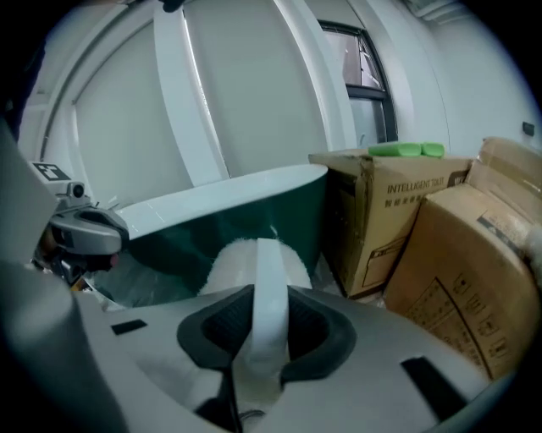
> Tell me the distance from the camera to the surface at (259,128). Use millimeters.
762 mm
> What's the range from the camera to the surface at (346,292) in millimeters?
412 mm
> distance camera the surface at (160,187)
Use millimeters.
819 mm
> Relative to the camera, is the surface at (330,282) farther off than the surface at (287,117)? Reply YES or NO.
NO
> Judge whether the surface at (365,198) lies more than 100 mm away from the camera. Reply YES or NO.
YES
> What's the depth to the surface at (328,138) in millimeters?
799 mm
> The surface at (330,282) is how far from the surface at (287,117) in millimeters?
1020 mm
